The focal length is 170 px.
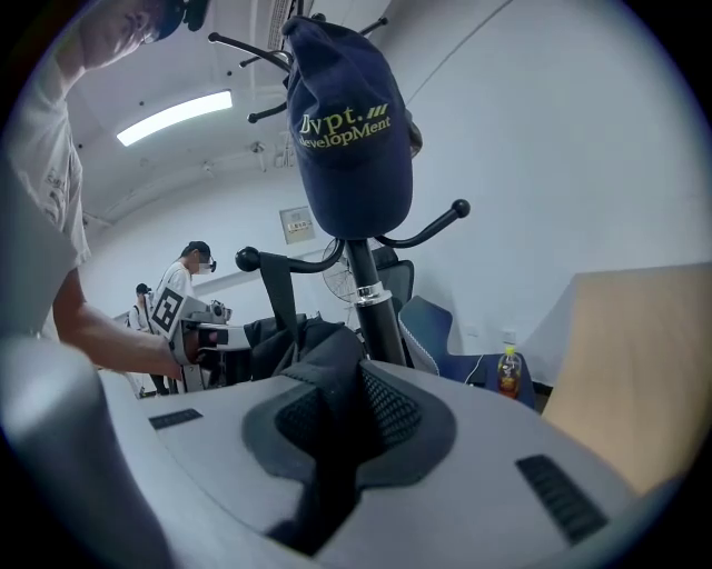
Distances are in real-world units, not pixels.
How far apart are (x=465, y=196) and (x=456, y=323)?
89.3 cm

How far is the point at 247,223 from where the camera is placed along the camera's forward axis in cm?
209.9

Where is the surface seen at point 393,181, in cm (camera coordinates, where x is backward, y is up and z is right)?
(-15.0, 9.7, 3.5)

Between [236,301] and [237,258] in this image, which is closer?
[237,258]

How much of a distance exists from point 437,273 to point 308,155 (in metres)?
1.265

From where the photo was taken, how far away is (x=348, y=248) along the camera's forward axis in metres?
0.203

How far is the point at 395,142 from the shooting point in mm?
125

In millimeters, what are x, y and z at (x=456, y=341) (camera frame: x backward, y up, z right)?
(-1169, -486, 783)

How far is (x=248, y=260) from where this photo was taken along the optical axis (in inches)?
5.10

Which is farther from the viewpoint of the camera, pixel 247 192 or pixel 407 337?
pixel 247 192

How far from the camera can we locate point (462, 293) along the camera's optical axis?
3.430 ft

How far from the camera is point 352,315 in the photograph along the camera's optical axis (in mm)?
2658

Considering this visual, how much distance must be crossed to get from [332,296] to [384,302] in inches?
94.25

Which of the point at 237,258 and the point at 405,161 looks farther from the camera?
the point at 405,161

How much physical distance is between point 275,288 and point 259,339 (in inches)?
3.92

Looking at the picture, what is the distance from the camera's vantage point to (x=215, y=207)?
1.899 metres

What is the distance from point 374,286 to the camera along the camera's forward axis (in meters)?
0.211

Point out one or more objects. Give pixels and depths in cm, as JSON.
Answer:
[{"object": "navy cap", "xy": [345, 135], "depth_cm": 10.5}]
